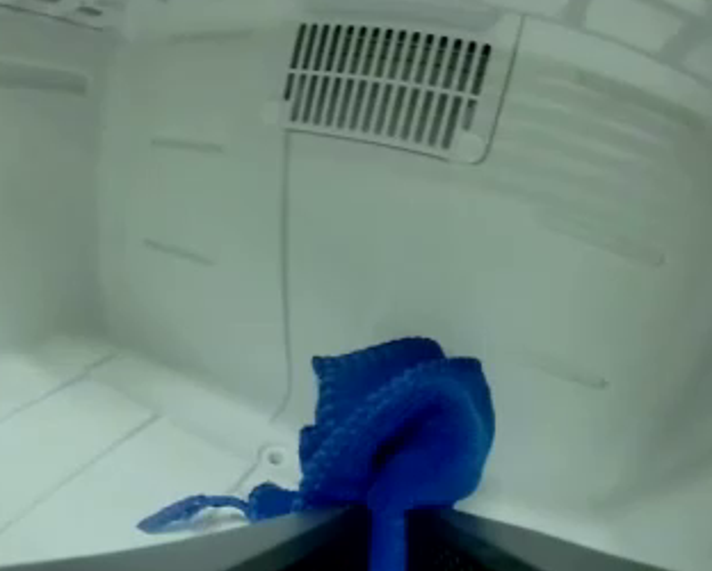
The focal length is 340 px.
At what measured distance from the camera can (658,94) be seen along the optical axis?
10.2 cm

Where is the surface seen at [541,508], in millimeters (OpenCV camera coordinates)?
(96, 114, 140)

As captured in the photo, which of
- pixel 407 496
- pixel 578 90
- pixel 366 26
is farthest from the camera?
pixel 366 26

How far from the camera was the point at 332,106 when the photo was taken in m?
0.152

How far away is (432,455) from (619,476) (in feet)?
0.367

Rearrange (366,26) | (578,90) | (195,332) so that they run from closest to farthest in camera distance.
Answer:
(578,90) → (366,26) → (195,332)

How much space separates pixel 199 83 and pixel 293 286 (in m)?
0.122

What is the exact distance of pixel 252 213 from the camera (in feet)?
0.571

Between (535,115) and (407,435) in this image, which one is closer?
(407,435)

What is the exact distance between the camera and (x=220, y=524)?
123 millimetres

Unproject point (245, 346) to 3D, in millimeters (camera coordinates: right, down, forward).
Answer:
(-63, 33, 189)

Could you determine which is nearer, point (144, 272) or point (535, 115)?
point (535, 115)

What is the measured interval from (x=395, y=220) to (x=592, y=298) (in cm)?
9.2

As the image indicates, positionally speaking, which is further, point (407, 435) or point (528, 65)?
point (528, 65)

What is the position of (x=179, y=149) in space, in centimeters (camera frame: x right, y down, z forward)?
(-9.9, -7.7, 18.2)

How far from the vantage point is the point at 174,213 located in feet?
0.624

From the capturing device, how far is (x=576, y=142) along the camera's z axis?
0.120m

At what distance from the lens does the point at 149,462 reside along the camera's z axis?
0.134 meters

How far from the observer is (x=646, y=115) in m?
0.107

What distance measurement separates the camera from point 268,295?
17.9cm

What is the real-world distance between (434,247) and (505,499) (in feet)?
0.436

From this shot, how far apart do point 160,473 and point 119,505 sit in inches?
0.91
